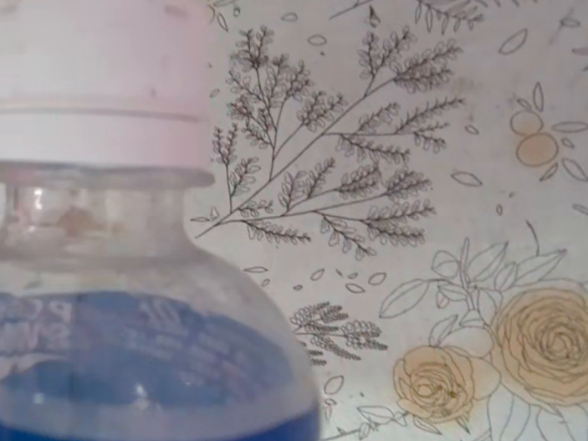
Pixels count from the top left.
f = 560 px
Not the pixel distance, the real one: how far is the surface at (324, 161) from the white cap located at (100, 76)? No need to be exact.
Roughly 19 centimetres.
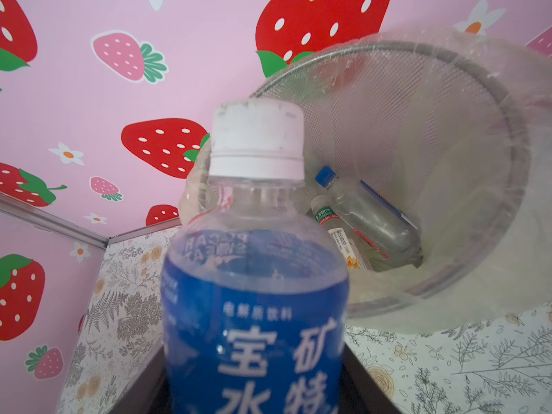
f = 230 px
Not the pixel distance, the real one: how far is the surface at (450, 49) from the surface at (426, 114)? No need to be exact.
Roughly 5 centimetres.
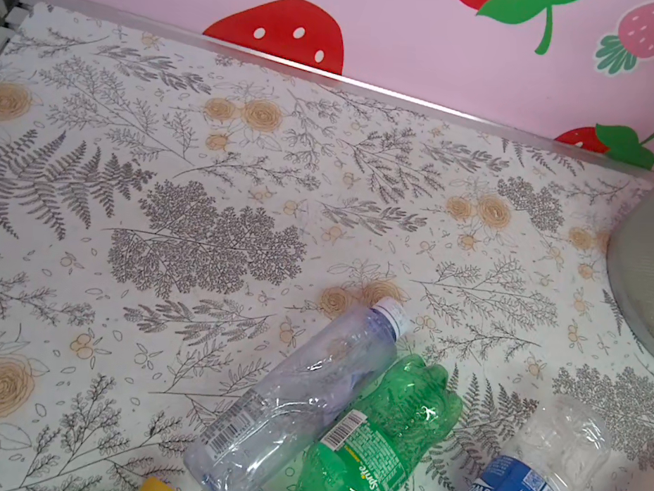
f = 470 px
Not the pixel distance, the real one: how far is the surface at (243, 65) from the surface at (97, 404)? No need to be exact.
Roughly 34 centimetres.
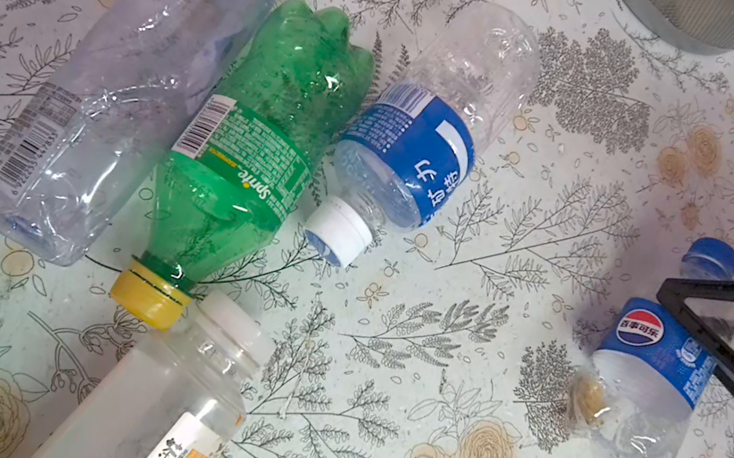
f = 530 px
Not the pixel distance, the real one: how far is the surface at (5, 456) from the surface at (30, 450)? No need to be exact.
Roughly 1 centimetre.
